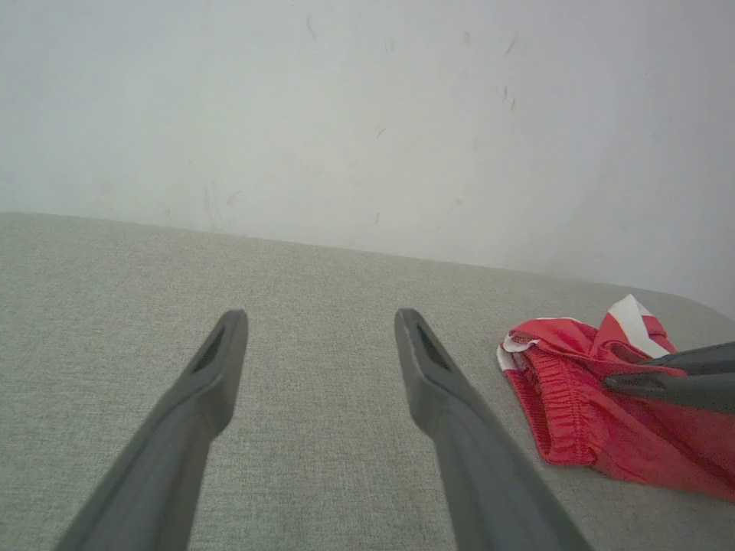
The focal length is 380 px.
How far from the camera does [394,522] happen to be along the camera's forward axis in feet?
0.590

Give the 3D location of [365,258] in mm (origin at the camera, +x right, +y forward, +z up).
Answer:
(-3, 437, 20)

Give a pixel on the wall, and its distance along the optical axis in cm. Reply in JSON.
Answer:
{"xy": [306, 115], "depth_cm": 51.6}

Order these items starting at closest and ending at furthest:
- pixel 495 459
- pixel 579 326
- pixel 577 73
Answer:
pixel 495 459 → pixel 579 326 → pixel 577 73

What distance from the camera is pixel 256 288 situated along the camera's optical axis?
0.321 meters

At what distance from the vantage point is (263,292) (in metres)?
0.318

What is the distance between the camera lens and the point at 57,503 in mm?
148

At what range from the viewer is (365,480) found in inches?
7.58

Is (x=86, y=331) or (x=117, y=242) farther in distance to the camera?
(x=117, y=242)

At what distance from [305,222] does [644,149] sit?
21.84 inches

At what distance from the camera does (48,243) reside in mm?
326

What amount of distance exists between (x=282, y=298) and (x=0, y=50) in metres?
0.485

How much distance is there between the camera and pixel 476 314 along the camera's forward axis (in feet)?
1.203

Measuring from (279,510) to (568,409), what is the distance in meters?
0.171

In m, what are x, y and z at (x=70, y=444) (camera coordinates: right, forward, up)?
(-0.149, 0.170, -0.085)

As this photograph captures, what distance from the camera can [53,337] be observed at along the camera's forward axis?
0.223 metres

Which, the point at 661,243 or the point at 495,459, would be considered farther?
the point at 661,243

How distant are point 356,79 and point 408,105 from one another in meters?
0.081
